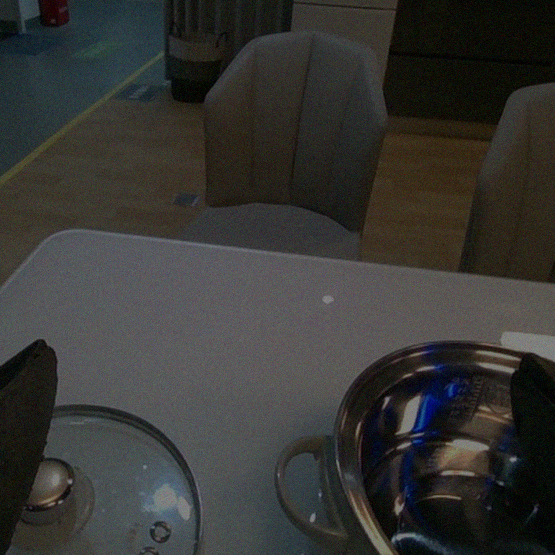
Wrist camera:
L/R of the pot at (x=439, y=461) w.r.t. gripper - Right
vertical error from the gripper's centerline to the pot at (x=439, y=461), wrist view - Down 29.0 cm
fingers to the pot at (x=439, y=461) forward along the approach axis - 21.2 cm
